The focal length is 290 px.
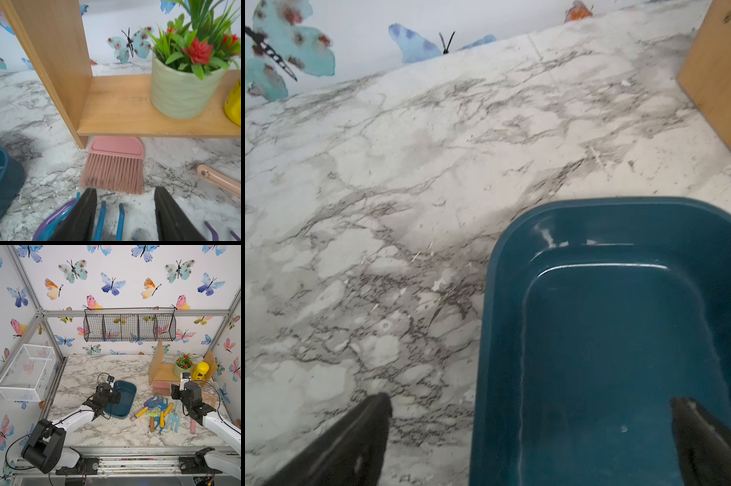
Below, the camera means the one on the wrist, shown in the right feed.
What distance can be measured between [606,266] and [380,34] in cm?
39.0

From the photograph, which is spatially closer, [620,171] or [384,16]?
[620,171]

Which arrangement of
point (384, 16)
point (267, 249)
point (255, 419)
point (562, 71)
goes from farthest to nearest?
point (384, 16) > point (562, 71) > point (267, 249) > point (255, 419)

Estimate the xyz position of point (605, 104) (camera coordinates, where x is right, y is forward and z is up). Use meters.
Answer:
(0.134, 0.316, 0.146)

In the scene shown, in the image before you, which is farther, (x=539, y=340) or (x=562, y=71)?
(x=562, y=71)

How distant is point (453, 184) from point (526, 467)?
0.747 feet

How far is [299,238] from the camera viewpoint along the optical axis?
0.303 meters

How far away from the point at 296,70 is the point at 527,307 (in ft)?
1.349

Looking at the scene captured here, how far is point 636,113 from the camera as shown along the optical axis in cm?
30.2

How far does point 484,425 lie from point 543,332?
81mm

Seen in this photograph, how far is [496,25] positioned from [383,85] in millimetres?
174

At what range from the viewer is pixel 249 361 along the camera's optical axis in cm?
25.4

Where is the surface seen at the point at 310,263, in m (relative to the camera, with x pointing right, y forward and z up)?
(-0.156, 0.287, -0.018)

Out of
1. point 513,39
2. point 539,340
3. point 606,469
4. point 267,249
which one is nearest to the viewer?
point 606,469

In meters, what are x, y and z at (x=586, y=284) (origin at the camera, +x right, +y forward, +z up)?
(0.078, 0.221, -0.031)

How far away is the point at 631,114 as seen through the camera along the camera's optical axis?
30.3 centimetres

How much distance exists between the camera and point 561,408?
0.616 ft

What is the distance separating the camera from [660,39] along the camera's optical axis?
0.354 metres

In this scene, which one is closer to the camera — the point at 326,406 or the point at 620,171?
the point at 326,406

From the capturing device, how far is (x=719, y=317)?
185mm

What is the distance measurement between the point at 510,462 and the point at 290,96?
470 mm

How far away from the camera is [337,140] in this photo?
0.363m

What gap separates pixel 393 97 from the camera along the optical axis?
1.260ft
